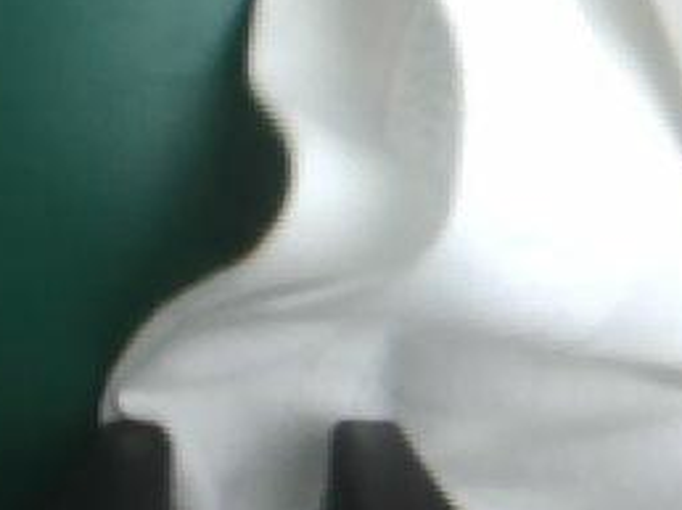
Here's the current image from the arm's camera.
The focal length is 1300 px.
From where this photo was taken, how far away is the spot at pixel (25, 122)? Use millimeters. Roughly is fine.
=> 109 millimeters.
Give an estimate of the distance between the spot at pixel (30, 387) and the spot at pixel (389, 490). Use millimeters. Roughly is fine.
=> 34 millimeters.
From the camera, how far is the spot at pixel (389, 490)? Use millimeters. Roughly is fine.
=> 102 millimeters.
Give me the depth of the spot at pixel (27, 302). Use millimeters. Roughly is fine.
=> 113 millimeters.
